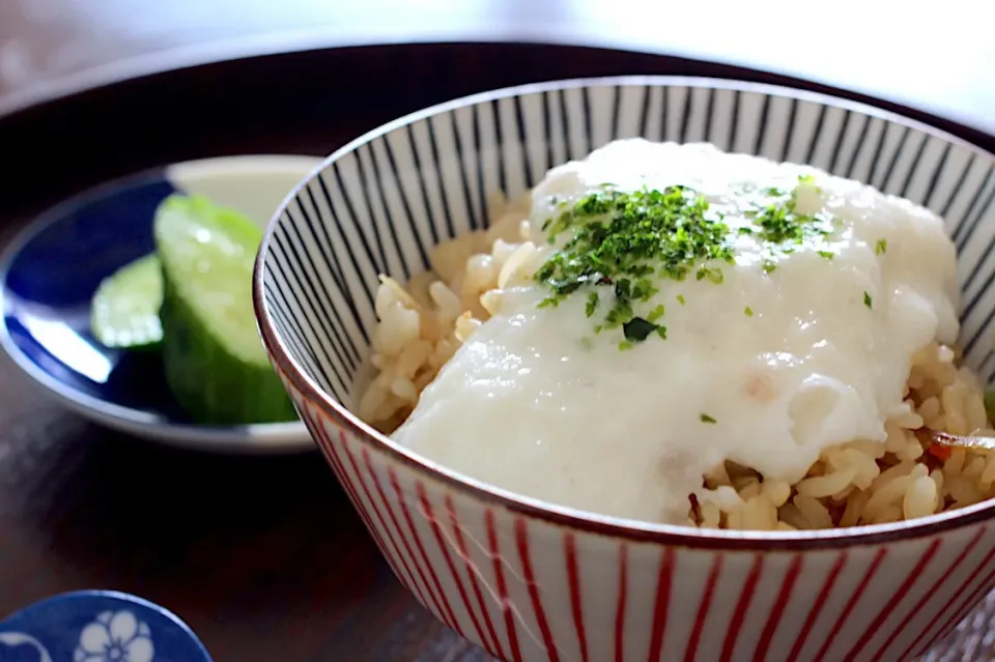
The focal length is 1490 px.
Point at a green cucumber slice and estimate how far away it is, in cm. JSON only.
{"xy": [212, 315], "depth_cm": 29.1}
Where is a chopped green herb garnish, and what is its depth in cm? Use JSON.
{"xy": [659, 248], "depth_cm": 21.5}
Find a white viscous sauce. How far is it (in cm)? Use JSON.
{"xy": [705, 355], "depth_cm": 20.3}
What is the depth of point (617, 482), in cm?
19.4
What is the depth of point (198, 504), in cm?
26.7
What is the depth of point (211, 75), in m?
0.371
